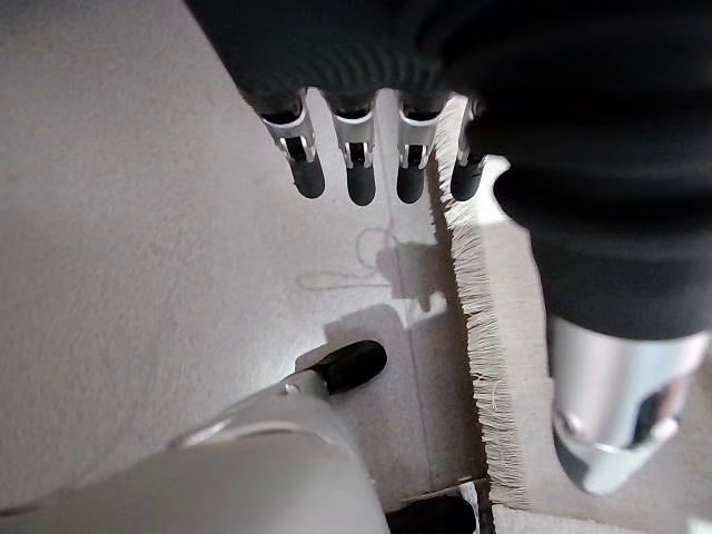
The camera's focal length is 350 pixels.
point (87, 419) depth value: 607 millimeters
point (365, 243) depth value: 659 millimeters
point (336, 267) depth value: 652 millimeters
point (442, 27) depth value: 62 millimeters
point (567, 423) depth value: 145 millimeters
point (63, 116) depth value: 682 millimeters
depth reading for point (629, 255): 70 millimeters
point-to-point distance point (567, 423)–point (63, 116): 942 millimeters
